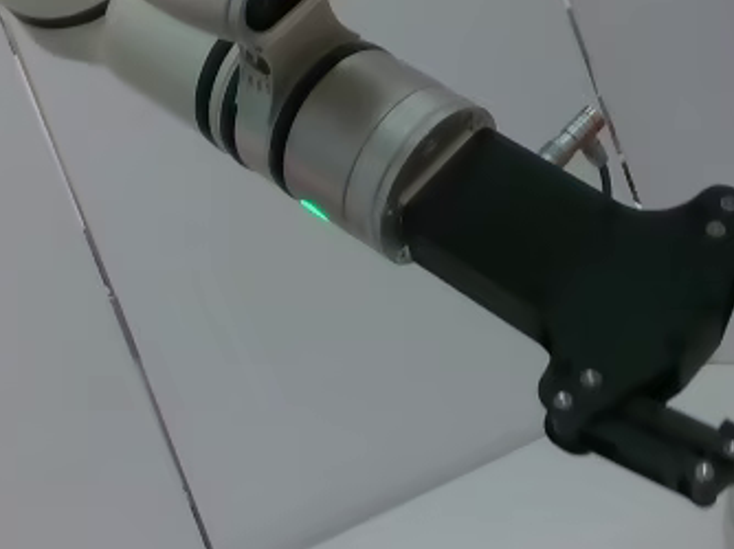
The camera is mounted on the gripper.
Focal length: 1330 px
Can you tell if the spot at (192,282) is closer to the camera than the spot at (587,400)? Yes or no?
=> No
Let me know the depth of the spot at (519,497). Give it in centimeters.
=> Roughly 85.3 cm
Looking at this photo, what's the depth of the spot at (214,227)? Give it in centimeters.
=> Roughly 92.4 cm
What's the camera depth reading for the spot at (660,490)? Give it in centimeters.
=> Roughly 76.3 cm
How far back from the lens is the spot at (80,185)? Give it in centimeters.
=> Roughly 89.6 cm
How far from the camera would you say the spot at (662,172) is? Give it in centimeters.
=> Roughly 98.7 cm
